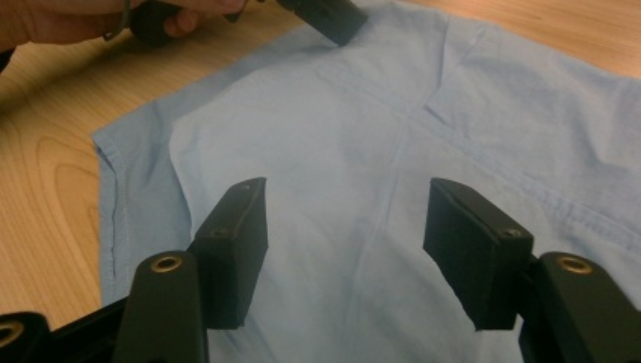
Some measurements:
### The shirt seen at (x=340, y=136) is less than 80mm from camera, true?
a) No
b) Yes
a

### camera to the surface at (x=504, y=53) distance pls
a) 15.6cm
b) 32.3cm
a

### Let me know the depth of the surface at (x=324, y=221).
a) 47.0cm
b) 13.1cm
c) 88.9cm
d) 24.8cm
b

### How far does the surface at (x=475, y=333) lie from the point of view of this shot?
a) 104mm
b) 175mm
a

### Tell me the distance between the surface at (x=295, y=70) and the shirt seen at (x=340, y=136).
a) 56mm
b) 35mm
a

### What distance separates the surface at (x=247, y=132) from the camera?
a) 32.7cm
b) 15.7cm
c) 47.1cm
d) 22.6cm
b

